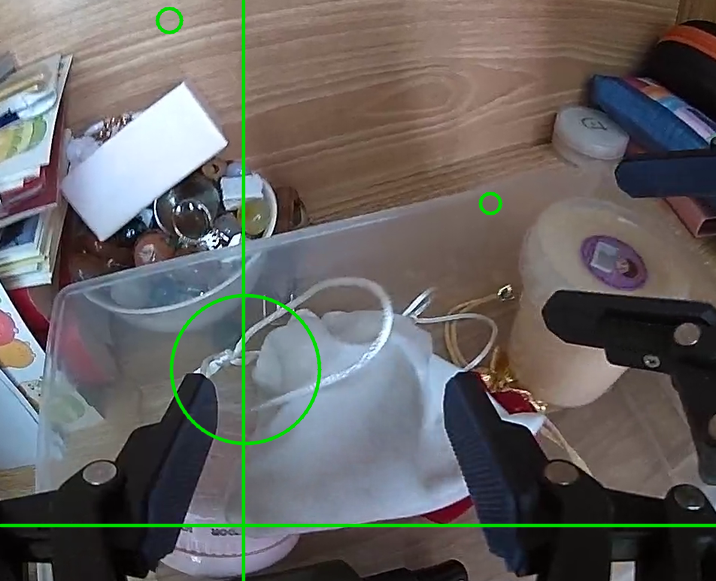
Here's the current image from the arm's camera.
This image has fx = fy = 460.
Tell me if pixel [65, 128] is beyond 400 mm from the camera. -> no
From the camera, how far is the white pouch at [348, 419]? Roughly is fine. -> Around 121 mm.
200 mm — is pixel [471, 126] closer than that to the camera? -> no
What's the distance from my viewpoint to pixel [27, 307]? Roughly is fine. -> 148 mm, roughly.
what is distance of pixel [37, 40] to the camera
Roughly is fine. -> Looks like 165 mm.
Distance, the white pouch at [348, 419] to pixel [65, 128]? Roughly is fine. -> Estimated: 194 mm.
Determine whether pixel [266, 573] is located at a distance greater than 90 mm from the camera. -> yes
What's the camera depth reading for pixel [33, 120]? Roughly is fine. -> The camera is 132 mm from pixel [33, 120].
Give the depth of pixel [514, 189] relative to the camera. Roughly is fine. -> Roughly 192 mm from the viewpoint.
